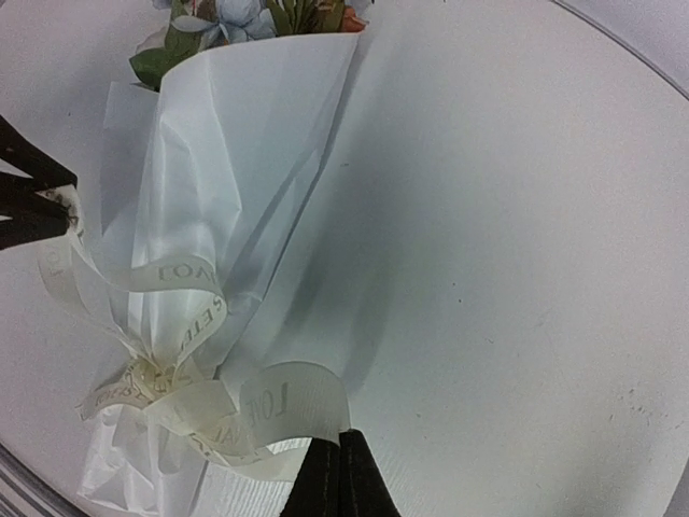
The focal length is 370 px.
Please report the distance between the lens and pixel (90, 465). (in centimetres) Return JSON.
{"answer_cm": 19.7}
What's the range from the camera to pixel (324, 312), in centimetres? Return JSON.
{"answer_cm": 26.3}
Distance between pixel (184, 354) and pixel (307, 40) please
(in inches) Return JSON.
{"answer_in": 7.2}
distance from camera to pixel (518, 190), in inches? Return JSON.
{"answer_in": 11.1}
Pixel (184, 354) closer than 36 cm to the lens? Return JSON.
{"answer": true}
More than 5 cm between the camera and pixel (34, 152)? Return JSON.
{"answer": true}
